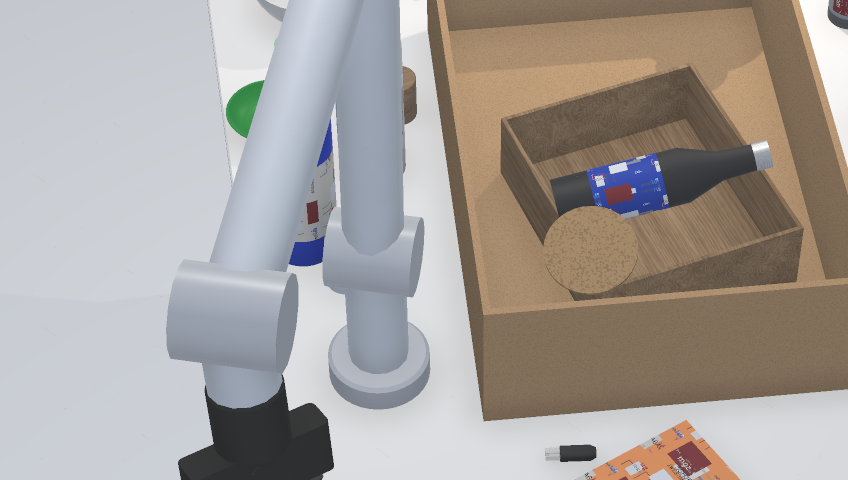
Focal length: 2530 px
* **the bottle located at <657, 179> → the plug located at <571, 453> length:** 0.3 m
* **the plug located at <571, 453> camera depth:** 2.6 m
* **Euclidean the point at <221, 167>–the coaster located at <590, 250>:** 1.5 m
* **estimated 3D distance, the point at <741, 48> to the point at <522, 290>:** 0.5 m
